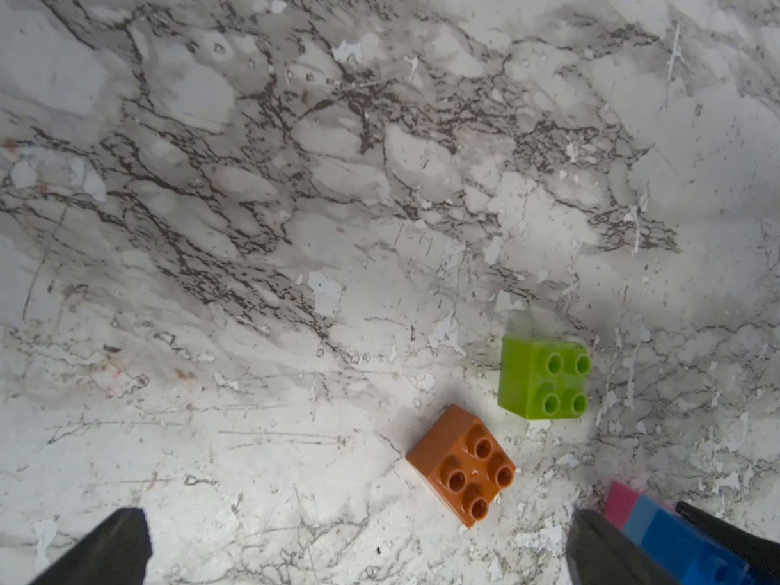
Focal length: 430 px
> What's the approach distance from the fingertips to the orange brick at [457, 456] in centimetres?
approx. 6.5 cm
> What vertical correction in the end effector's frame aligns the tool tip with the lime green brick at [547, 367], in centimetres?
down: 2.5 cm
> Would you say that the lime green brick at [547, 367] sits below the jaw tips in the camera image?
no
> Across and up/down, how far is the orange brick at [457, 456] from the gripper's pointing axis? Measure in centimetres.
right: 4.4 cm, down: 5.0 cm
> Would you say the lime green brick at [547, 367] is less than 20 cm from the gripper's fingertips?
yes
